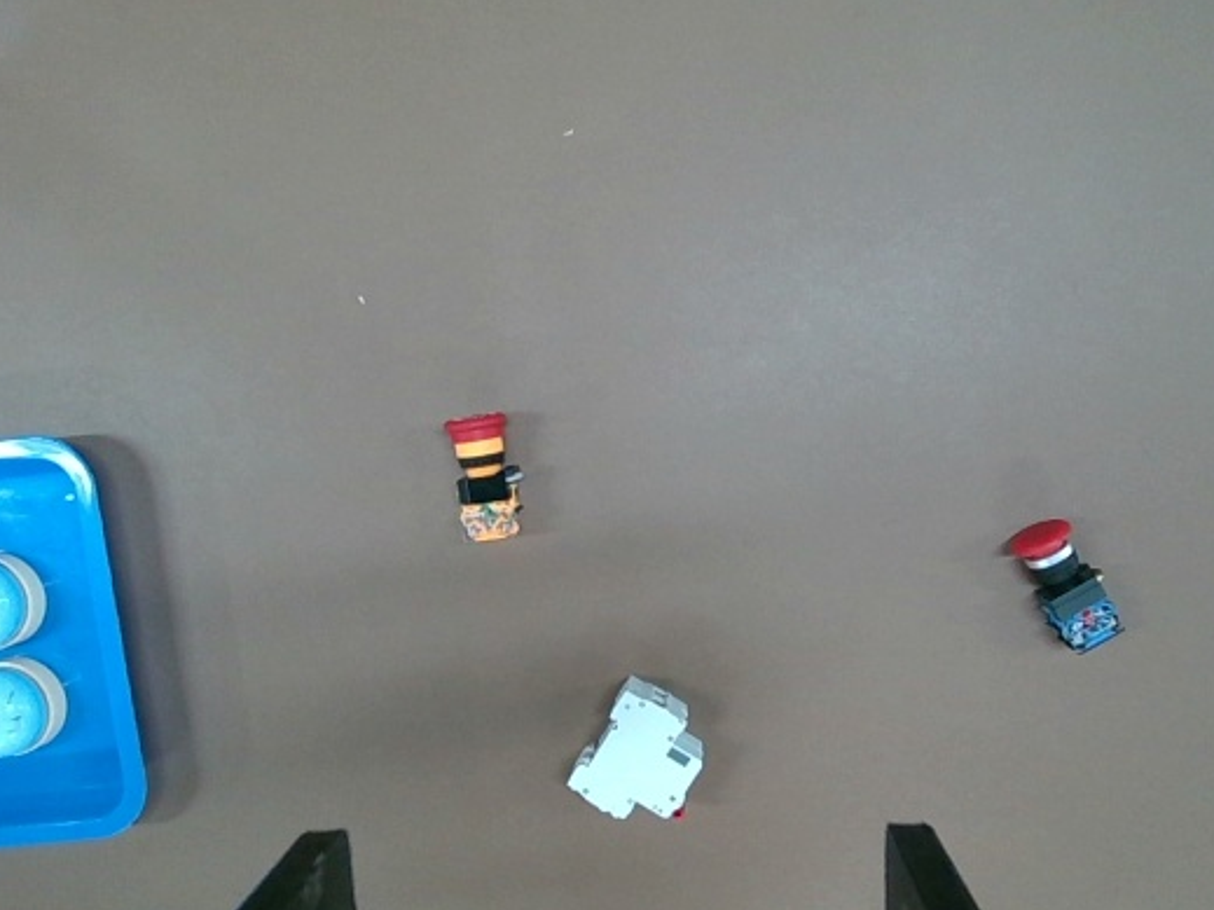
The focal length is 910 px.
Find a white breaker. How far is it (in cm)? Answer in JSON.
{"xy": [635, 752], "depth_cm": 56.3}
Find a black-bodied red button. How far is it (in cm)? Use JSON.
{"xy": [1063, 583], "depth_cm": 55.0}
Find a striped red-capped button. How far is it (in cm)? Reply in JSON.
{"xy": [485, 471], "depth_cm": 55.4}
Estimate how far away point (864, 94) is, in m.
0.54
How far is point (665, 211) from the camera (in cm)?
55.7
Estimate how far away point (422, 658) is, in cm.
59.6
